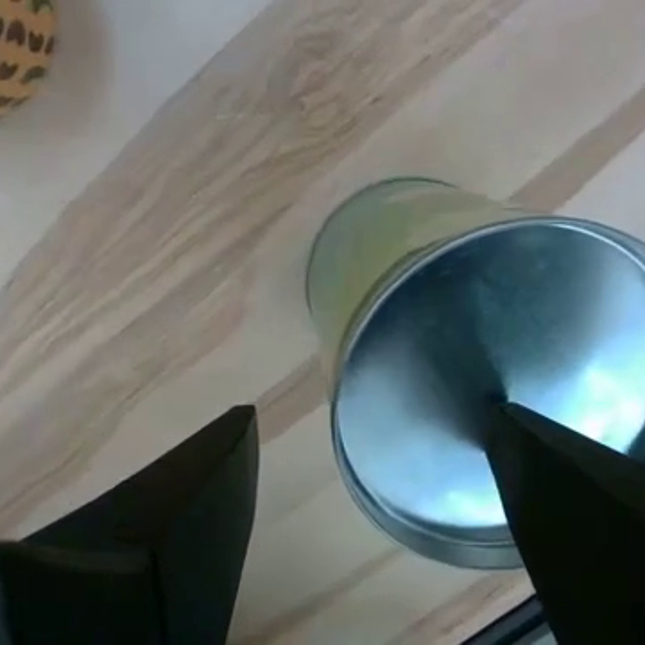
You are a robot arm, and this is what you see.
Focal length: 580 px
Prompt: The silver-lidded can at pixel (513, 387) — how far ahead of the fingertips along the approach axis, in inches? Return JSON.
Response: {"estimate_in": 0.2}

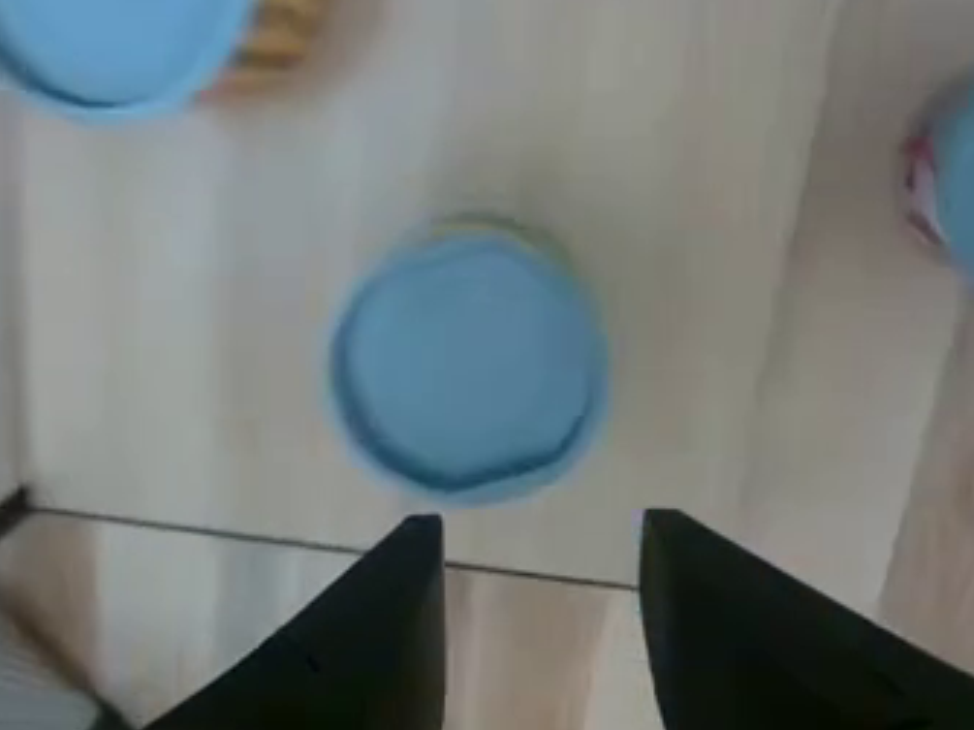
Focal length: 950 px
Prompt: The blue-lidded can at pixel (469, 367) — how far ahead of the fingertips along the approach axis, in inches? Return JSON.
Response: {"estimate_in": 4.5}

